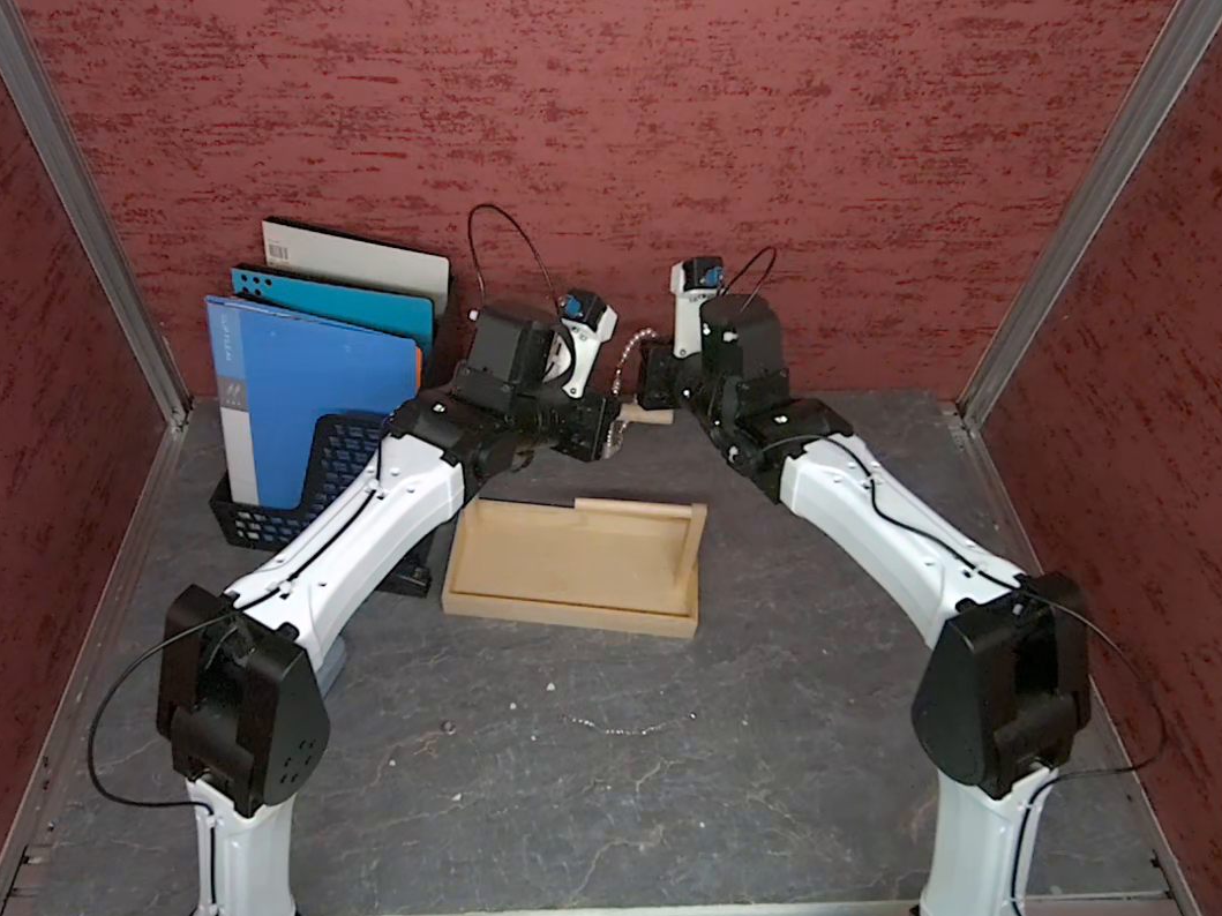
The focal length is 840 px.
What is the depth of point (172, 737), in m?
0.528
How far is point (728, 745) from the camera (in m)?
0.912
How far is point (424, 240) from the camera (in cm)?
104.2
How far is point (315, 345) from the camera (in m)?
0.895
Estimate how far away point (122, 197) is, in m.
1.014
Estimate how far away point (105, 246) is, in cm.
103.5
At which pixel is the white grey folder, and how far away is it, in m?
(290, 247), 1.011 m
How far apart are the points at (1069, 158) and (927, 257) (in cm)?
18.0
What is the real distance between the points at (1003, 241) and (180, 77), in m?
0.997
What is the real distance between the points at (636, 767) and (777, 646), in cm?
22.8
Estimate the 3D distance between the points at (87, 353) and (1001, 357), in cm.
121.8
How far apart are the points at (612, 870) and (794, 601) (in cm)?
39.1
